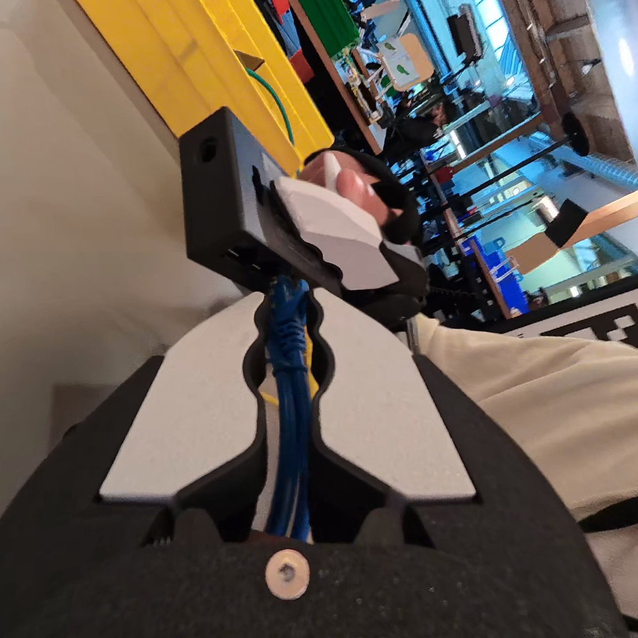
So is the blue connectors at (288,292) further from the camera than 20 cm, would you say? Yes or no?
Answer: no
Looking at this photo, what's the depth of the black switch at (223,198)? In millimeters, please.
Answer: approx. 117 mm
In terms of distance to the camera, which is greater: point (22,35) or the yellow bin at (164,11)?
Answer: the yellow bin at (164,11)
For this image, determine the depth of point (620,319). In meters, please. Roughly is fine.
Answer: approx. 0.69 m
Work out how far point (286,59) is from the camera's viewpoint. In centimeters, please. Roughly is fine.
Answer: approx. 49 cm
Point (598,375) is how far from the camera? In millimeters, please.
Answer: approx. 362 mm
